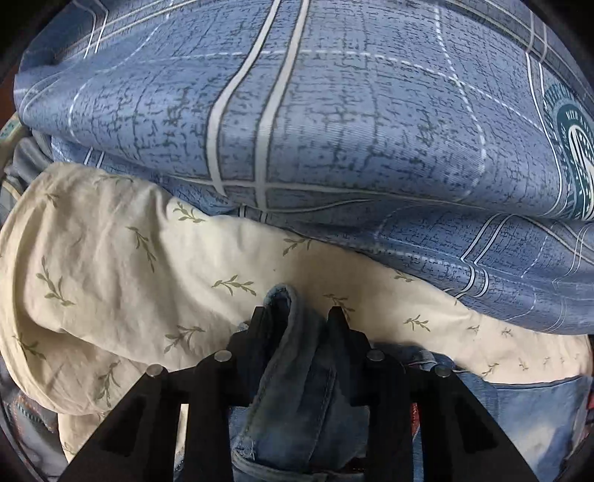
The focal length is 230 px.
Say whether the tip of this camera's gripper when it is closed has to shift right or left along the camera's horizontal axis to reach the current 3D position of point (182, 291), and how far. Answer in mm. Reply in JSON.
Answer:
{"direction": "left", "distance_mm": 52}

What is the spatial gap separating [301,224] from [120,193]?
0.093 metres

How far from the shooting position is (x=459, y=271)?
0.339ft

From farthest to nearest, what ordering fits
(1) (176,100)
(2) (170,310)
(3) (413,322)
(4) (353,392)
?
(3) (413,322) → (2) (170,310) → (4) (353,392) → (1) (176,100)

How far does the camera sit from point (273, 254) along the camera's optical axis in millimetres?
107

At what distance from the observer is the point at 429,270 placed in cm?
10.8

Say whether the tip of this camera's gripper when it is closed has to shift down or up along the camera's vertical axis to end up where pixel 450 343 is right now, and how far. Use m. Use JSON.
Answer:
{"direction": "down", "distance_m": 0.024}

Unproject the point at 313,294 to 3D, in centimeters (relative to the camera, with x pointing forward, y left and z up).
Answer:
(11.1, -0.9, -2.0)

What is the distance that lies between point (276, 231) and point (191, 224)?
0.134ft

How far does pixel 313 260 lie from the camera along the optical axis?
11.0 centimetres

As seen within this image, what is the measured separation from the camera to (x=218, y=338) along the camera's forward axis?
0.097 m

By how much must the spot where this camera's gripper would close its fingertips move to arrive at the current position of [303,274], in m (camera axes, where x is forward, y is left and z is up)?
(-0.021, -0.004, 0.025)

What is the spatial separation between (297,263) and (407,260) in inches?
2.25

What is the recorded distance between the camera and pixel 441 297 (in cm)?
11.6

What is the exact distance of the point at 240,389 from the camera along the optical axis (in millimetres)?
64

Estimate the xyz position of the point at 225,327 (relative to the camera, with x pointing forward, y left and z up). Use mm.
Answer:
(99, 33, -34)

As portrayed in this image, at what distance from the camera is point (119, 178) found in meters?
0.088

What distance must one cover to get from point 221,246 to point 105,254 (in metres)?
0.056

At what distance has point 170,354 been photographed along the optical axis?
3.22 inches

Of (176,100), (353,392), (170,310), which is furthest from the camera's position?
(170,310)

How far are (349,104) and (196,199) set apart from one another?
0.254 feet

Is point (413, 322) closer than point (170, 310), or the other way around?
point (170, 310)

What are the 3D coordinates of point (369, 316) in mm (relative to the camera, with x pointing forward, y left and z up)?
(116, -40, -33)

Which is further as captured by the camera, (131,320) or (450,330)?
(450,330)

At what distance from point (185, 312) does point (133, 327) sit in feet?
0.086

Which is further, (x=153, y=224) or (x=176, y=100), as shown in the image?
(x=153, y=224)

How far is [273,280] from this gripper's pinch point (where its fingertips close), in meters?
0.034
